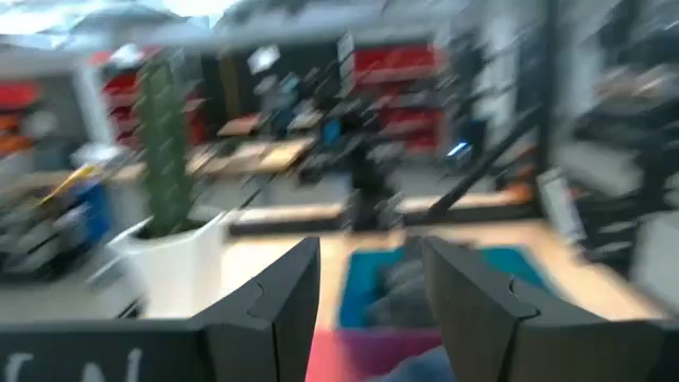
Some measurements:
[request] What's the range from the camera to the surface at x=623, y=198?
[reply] I'd estimate 30.9 in.
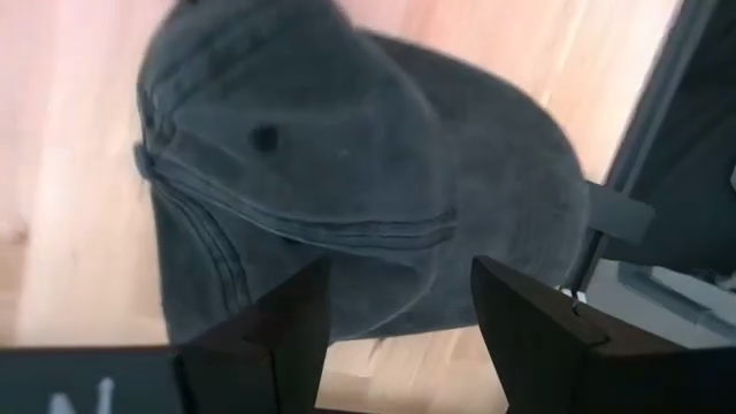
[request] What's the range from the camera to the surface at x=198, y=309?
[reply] I'd estimate 6.8 in.
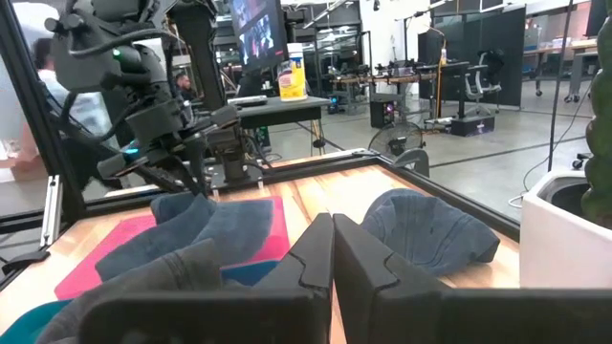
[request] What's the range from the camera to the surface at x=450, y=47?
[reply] I'd estimate 179.1 in.
